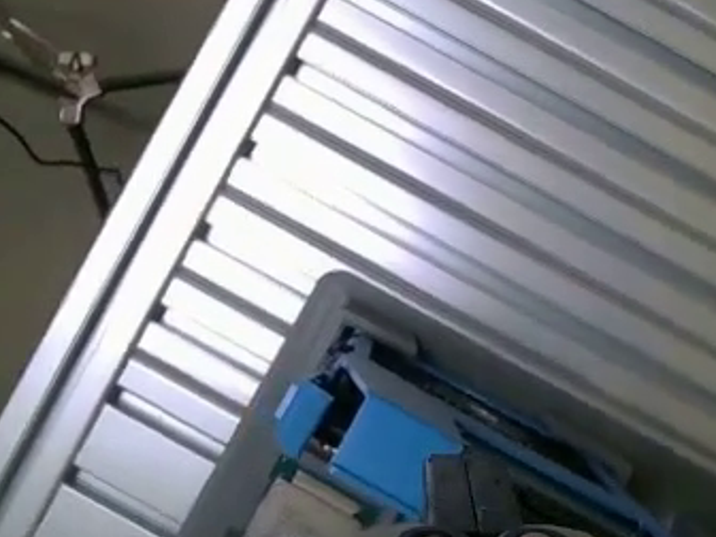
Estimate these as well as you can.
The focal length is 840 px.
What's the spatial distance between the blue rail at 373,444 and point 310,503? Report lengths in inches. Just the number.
6
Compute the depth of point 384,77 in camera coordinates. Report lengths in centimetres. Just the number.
36
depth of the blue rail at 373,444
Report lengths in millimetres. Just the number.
198
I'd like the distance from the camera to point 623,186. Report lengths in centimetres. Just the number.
35
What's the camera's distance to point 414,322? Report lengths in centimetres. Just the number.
35
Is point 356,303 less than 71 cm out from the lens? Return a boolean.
true
